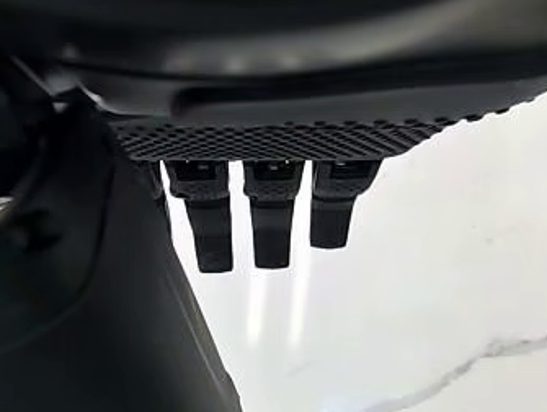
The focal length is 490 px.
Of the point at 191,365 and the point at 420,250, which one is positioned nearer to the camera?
the point at 191,365

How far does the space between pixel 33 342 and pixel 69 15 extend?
3.4 cm

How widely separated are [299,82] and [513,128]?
42.0 cm

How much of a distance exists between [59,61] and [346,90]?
0.034 meters

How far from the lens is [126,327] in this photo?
56 mm

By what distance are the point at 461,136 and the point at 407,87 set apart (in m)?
0.403

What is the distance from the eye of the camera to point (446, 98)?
68mm

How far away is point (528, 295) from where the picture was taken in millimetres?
401

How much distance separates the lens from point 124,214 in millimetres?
58

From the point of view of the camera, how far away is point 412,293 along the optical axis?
41.9 cm

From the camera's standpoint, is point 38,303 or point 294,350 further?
point 294,350

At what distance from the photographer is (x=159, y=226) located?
6.5 centimetres

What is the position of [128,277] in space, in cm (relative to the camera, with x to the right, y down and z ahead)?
(-1.7, 0.8, 5.7)

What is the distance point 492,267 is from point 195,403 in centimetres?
39.5

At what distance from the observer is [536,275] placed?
1.320 feet

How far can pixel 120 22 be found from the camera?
0.052m

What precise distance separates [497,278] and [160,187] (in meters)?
0.361

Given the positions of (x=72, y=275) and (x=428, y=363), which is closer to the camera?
(x=72, y=275)

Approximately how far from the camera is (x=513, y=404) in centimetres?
38.7

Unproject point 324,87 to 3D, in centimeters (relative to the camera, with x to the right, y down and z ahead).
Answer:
(0.6, -1.5, 6.3)

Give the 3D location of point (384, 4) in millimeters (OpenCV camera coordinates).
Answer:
(12, -21, 54)
